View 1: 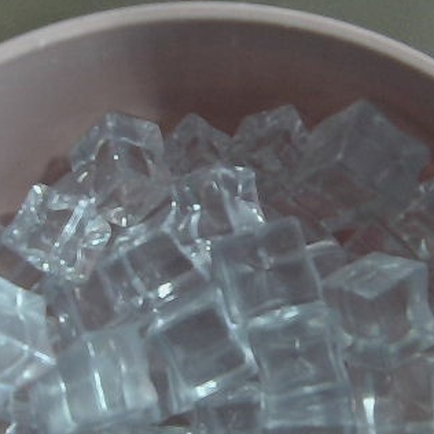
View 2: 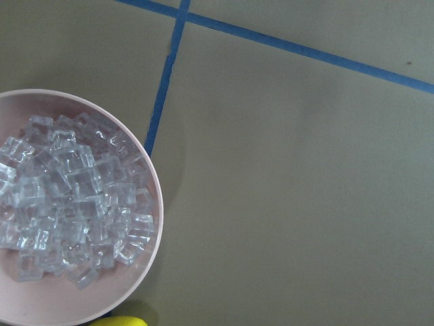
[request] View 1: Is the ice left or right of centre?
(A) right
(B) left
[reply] A
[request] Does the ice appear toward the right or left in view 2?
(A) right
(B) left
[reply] B
